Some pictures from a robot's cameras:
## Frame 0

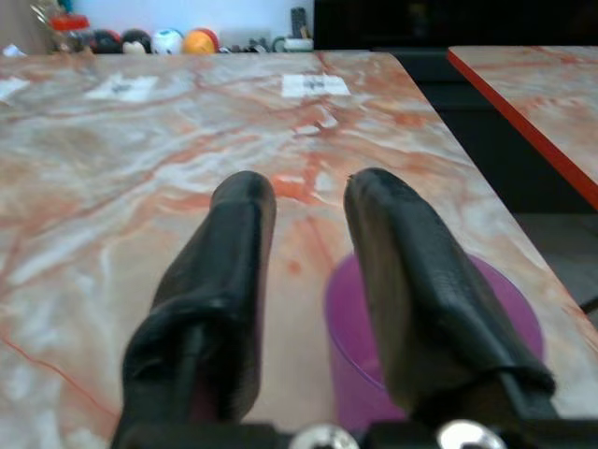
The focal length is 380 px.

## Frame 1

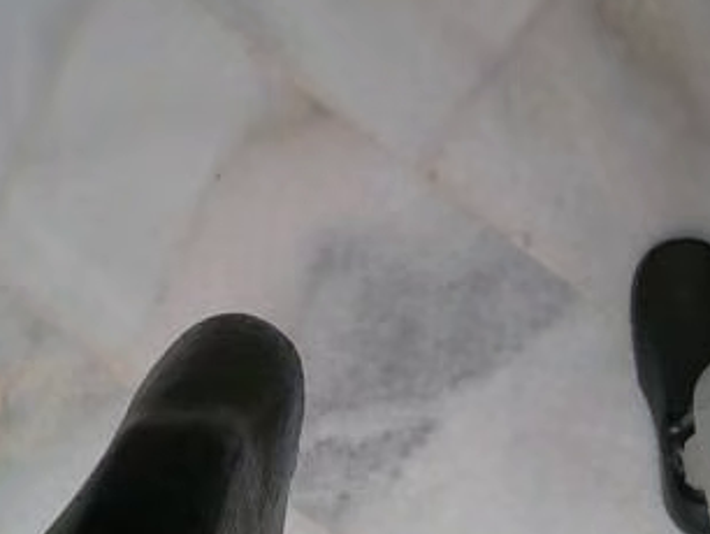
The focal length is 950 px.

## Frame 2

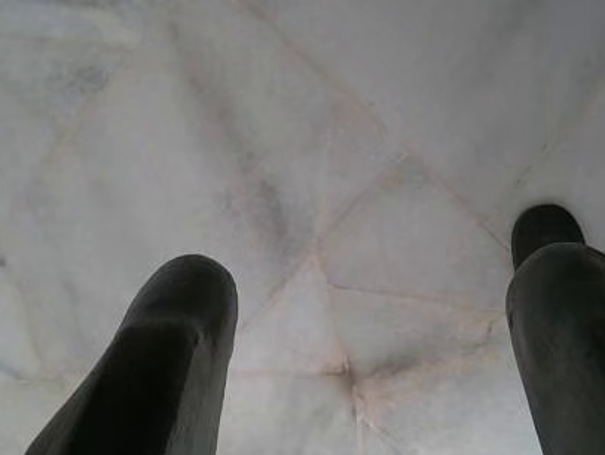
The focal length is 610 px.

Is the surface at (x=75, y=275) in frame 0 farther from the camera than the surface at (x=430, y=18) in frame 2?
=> no
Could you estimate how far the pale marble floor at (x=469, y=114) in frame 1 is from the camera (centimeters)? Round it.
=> 61 cm
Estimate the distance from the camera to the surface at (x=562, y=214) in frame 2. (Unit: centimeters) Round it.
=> 55 cm
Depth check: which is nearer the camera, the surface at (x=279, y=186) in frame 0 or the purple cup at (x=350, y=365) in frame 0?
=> the purple cup at (x=350, y=365) in frame 0
